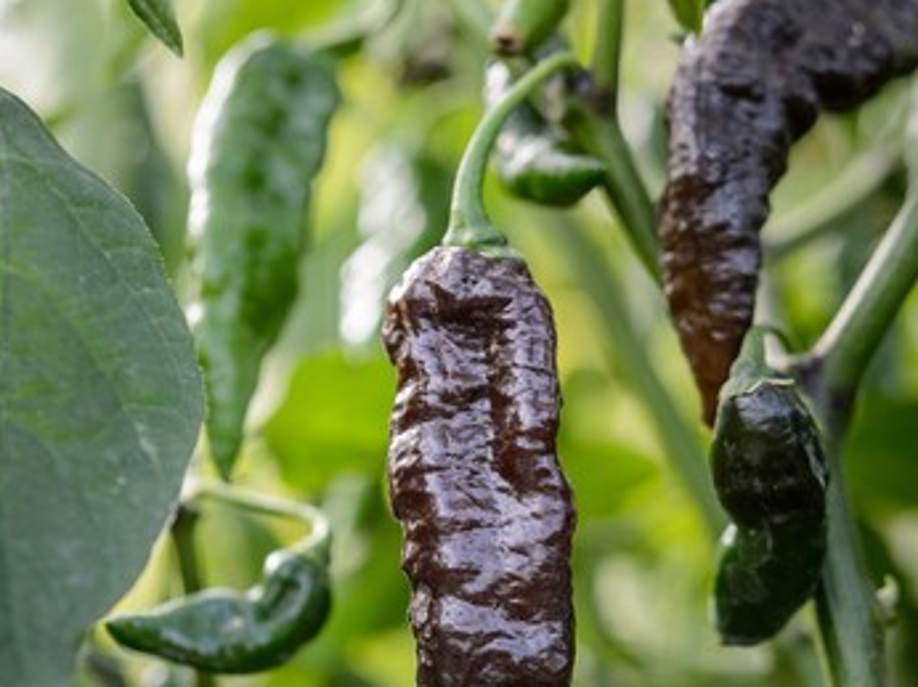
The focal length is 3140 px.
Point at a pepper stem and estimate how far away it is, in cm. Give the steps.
Pixel: (478, 155)
Edges: (455, 245), (555, 54)
Apparent size = sqrt((555 - 455)^2 + (245 - 54)^2) = 216 px
Real size: about 2.5 cm
Distance = focal length * real size / apparent size = 3140 * 2.5 / 216 = 36.3 cm
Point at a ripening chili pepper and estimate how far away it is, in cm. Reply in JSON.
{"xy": [481, 550], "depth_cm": 34.0}
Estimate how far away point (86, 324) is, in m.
0.327
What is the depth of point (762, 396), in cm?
36.2
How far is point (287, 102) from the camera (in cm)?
46.5
